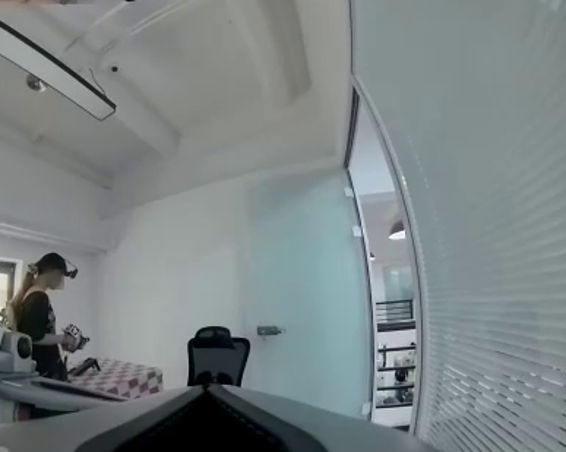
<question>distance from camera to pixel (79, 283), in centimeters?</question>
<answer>191.5 centimeters</answer>
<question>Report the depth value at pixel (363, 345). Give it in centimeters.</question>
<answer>163.2 centimeters</answer>
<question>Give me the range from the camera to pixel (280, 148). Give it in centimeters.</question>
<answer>230.9 centimeters</answer>
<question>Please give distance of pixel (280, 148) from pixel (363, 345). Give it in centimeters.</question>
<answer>195.3 centimeters</answer>
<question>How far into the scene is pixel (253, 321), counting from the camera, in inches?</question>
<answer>69.2 inches</answer>
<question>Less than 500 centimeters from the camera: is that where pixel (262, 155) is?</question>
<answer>Yes</answer>
